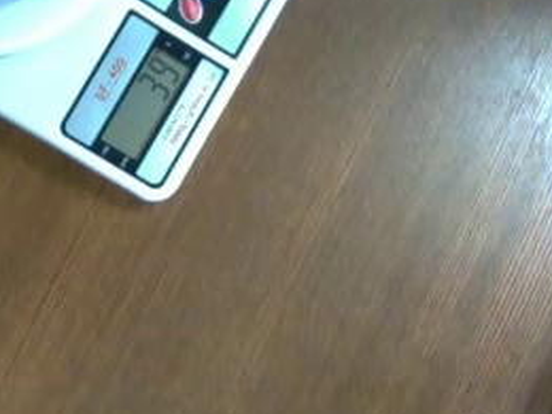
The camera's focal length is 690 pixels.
> Estimate how far from the lens the spot at (395, 319) is. Give it in mm.
It's 356 mm away.
> Estimate depth: the spot at (47, 230). Give it in mm.
Approximately 325 mm.
> Estimate how far from the lens the spot at (168, 207) is. Give it in mm.
338 mm, roughly.
> What depth would a depth sensor at the camera report for the spot at (342, 30) (mm)?
364 mm, roughly.
> Camera-to-spot at (466, 266) range (mm)?
It's 366 mm away.
> Does the spot at (451, 45) sit beyond the 280 mm mark from the camera?
Yep.
> So how far away from us is the spot at (219, 268) in this picture (mm)?
It's 341 mm away.
